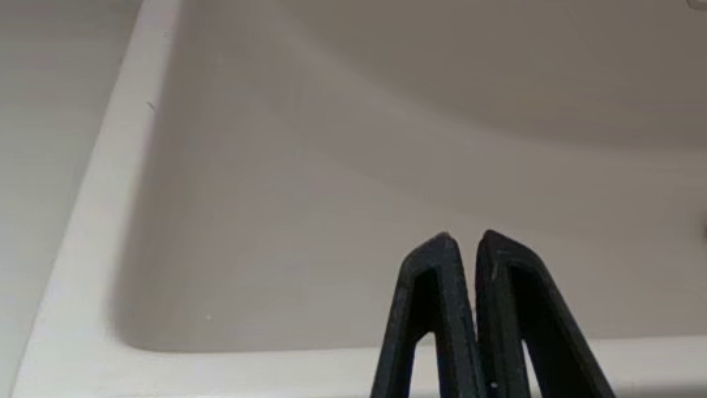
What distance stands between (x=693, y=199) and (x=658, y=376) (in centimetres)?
31.1

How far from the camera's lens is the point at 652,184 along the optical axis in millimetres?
459

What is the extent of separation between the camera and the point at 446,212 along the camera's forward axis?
401mm

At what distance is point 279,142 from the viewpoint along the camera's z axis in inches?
14.97

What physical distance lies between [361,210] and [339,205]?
0.40 inches

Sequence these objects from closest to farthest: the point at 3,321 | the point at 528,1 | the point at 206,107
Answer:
1. the point at 3,321
2. the point at 206,107
3. the point at 528,1

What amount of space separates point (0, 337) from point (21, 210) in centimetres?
6.6

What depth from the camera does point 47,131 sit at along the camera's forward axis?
1.171 feet

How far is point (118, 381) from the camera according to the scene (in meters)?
0.16

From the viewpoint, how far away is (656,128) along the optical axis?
1.566 feet

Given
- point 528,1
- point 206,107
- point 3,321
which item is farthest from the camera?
point 528,1

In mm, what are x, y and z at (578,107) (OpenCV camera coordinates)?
(123, -49, 472)

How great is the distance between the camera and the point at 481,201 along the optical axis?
0.42 m

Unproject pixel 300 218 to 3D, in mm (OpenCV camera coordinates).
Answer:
(-22, 9, 342)

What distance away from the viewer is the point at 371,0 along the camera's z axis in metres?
0.45

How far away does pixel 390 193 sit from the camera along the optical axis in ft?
1.30

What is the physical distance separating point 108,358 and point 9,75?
26.8 cm

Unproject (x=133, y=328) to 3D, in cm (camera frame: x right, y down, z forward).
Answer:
(-4.8, 2.9, 18.6)

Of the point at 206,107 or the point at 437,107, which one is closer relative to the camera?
the point at 206,107

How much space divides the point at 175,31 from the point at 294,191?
3.50 inches

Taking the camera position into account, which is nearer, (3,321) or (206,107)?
(3,321)

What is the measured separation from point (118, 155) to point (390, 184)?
20.1 centimetres
